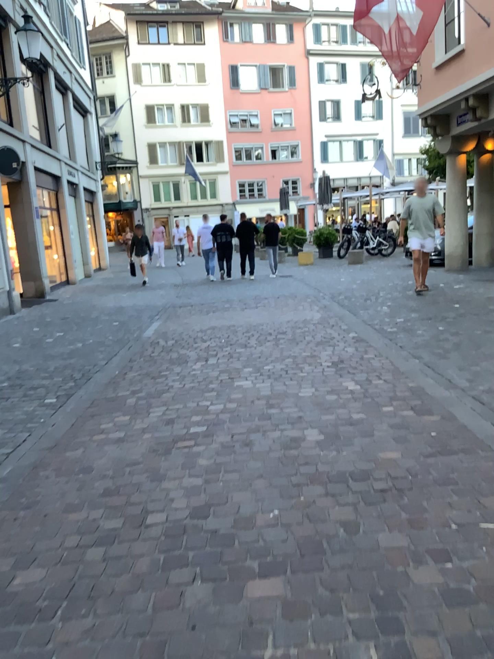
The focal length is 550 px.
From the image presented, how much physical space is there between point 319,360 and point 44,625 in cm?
345

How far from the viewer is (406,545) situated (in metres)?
2.06

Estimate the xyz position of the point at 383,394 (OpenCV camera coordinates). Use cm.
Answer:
(98, 51, 391)

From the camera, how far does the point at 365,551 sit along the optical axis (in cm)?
205

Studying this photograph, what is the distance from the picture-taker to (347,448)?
119 inches

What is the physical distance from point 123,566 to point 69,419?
2075mm

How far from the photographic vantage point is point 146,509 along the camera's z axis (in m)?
2.53

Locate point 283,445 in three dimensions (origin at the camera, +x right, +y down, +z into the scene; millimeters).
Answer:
(211, 699, 3117)

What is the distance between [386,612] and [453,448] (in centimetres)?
141

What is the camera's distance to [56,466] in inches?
126

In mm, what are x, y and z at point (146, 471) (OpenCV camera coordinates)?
(-535, 803, 2959)

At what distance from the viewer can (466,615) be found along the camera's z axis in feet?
5.54

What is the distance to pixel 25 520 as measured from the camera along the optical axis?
259 centimetres

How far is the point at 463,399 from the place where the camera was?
12.3 feet

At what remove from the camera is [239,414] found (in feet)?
12.1

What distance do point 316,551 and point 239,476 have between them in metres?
0.76

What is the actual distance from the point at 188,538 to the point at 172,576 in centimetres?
26
